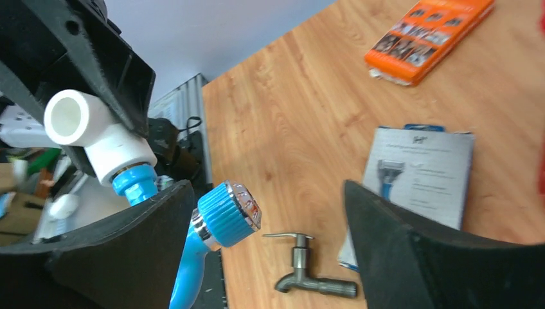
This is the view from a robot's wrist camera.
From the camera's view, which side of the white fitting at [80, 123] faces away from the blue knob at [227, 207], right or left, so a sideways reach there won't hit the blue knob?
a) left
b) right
a
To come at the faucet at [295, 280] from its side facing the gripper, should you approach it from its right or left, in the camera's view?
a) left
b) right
a
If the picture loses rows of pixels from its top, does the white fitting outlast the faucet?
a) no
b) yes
a
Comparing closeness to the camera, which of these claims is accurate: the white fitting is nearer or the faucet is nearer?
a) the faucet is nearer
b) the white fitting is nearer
b
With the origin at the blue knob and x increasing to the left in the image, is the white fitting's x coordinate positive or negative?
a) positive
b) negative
a
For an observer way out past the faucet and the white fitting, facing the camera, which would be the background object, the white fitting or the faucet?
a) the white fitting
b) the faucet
a
